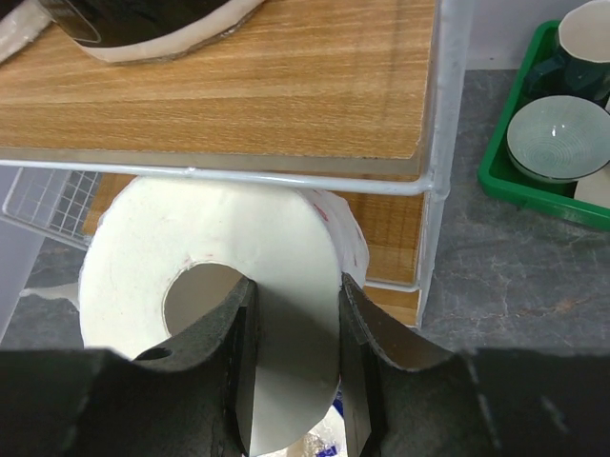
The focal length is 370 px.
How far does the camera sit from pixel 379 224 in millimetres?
252

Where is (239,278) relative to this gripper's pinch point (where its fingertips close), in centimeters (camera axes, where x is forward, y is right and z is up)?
(-0.6, -2.2, 0.2)

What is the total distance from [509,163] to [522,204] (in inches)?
2.11

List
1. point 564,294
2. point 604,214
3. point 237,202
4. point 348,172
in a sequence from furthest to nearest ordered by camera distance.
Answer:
point 564,294 → point 604,214 → point 237,202 → point 348,172

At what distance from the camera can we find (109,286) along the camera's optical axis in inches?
5.45

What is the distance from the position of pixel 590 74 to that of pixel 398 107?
17.98 inches

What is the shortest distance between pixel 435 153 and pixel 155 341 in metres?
0.12

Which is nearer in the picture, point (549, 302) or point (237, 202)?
point (237, 202)

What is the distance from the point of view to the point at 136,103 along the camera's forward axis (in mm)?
119

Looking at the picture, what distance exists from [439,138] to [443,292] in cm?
41.5

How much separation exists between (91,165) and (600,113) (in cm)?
52.1

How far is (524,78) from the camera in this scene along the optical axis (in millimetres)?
446

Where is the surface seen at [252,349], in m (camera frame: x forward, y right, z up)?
(0.117, -0.016, -0.038)

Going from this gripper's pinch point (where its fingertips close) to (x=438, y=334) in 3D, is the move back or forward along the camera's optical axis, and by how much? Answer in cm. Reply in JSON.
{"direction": "forward", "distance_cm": 30.2}

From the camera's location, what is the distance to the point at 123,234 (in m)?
0.14

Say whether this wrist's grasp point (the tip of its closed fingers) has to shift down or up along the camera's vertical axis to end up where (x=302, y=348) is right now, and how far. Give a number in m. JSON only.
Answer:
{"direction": "down", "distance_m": 0.020}

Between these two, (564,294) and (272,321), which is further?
(564,294)

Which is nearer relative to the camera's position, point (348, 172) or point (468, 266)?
point (348, 172)

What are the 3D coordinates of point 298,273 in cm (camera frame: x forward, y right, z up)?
(12.5, -0.2, -1.5)

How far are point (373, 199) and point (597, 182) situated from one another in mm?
347

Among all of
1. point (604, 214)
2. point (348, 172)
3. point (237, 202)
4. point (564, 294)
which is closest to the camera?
point (348, 172)

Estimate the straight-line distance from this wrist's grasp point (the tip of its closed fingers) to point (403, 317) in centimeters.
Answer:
34.3

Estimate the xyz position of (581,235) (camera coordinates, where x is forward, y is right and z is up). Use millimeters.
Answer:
(442, 334, -8)

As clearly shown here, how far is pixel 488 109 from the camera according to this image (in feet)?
1.73

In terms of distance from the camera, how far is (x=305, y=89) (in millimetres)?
102

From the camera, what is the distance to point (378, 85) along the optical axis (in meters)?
0.10

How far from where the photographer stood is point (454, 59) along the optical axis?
92 mm
